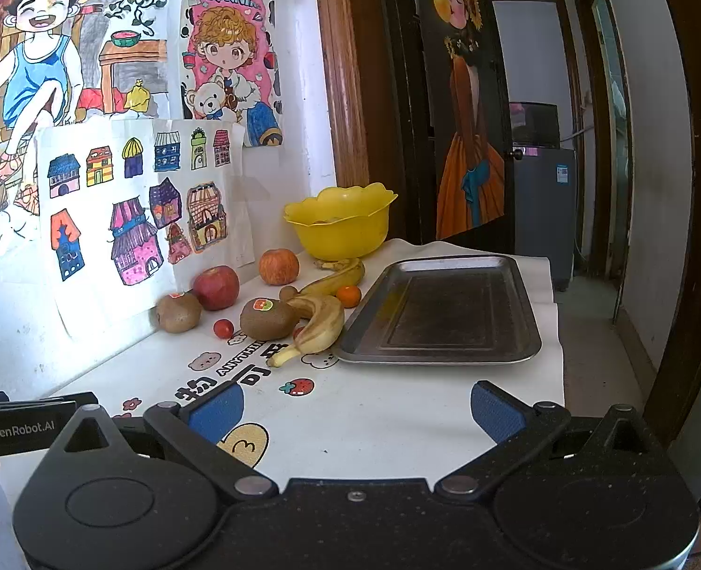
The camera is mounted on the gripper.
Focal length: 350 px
point (x=485, y=441) compared to point (x=374, y=356), nearer: point (x=485, y=441)
point (x=245, y=359) depth estimate: 362mm
point (x=383, y=344) camera distance: 360mm
point (x=461, y=272) range from camera: 526mm
camera-to-point (x=139, y=297) distance: 412mm
camera range to point (x=370, y=166): 732mm
